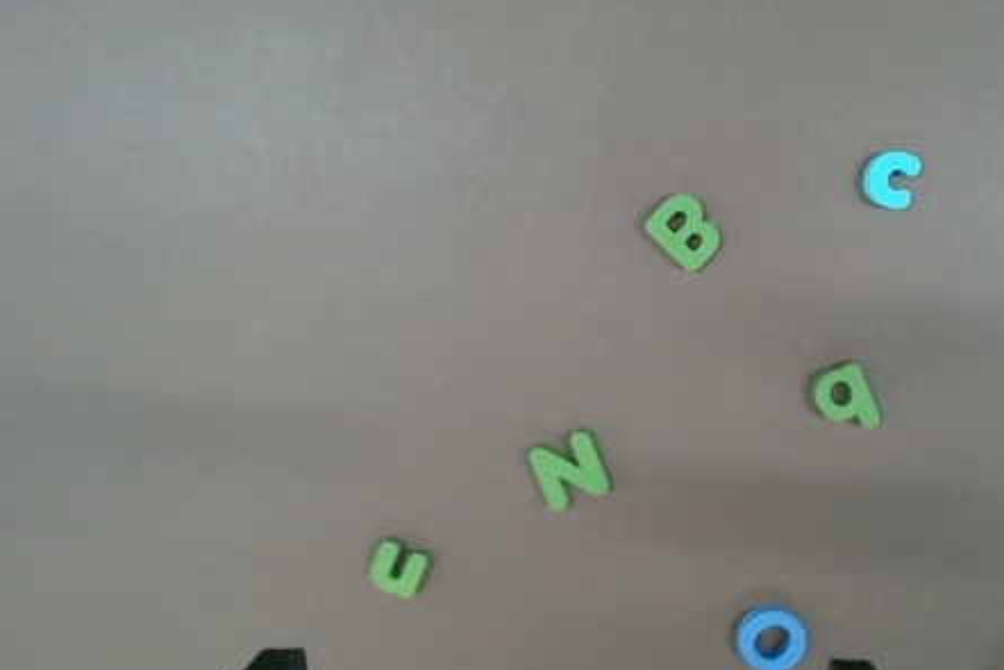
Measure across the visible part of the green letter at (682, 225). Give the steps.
Actual size ≈ 3.2 cm
Edges: (659, 205), (713, 254)
Size in pixels = sqrt((713 - 659)^2 + (254 - 205)^2) = 73 px
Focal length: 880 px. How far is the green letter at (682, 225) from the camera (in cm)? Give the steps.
Depth = focal length * actual size / size in pixels = 880 * 3.2 / 73 = 38.6 cm
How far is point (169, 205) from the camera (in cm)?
39.2
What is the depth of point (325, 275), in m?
0.399
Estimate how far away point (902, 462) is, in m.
0.419
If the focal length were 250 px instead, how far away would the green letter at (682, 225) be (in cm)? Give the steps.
Depth = focal length * actual size / size in pixels = 250 * 3.2 / 73 = 11.0 cm
